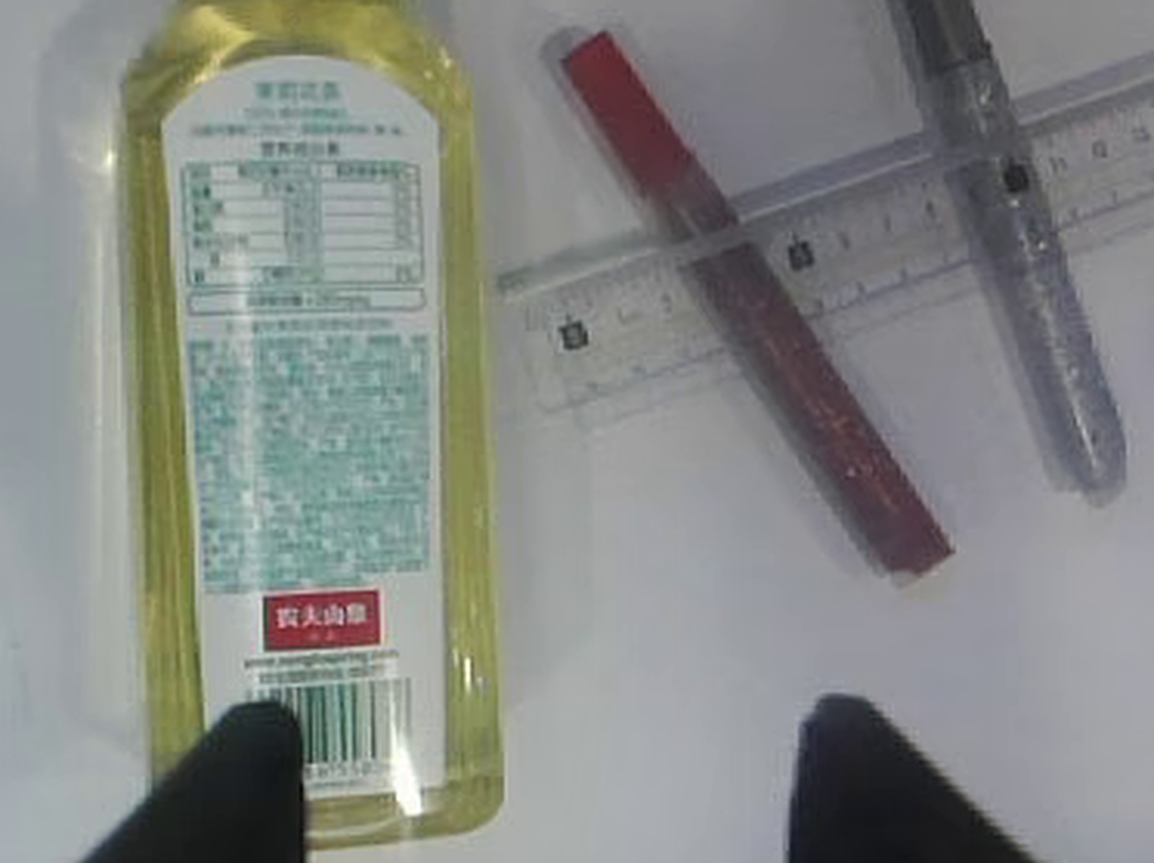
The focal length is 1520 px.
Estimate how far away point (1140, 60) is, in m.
0.339
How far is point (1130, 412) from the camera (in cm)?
33.6
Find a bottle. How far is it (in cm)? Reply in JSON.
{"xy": [301, 304], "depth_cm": 24.2}
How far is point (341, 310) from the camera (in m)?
0.243
